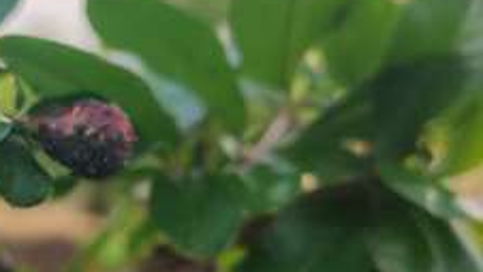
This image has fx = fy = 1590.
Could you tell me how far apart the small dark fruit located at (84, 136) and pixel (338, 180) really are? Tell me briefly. 0.068 meters or so.
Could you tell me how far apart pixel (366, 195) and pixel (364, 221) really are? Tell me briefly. 0.005 meters or so.
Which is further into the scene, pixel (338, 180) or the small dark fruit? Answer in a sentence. Pixel (338, 180) sits farther back.
